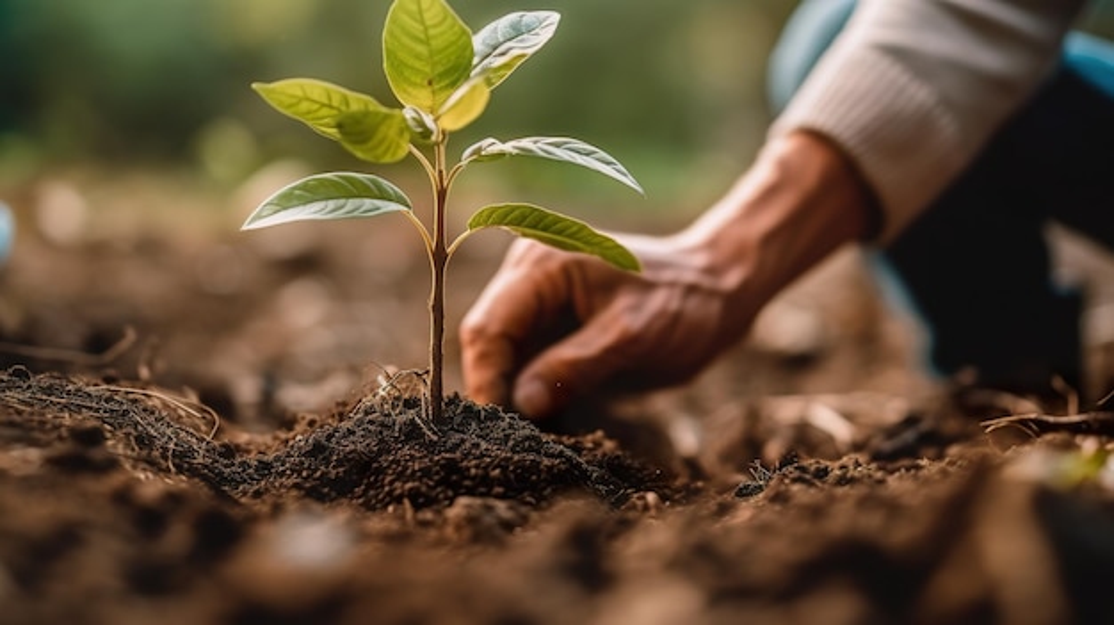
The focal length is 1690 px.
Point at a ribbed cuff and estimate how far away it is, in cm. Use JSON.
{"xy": [881, 130], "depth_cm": 75.6}
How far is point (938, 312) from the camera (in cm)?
97.0
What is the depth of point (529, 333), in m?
0.719
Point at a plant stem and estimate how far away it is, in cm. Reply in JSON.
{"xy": [436, 292], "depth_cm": 59.0}
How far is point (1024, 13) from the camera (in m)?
0.758
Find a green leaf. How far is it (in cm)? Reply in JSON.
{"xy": [554, 154], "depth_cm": 57.1}
